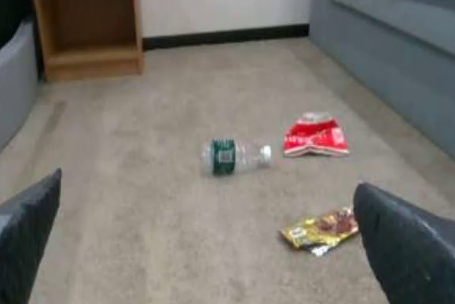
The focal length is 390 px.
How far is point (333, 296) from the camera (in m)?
0.65
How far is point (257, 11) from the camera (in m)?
1.87
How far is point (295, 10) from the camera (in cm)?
187.6
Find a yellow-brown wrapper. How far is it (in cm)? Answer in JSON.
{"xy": [321, 229], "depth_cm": 76.5}
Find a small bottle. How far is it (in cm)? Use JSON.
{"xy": [236, 156], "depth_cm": 95.1}
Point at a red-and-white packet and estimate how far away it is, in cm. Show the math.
Pixel: (315, 135)
Edge pixels: (285, 135), (344, 133)
Size in pixels = sqrt((344 - 285)^2 + (135 - 133)^2) = 59 px
Physical size: about 15.6 cm
Distance from the camera = focal length * physical size / size in pixels = 390 * 15.6 / 59 = 103.1 cm
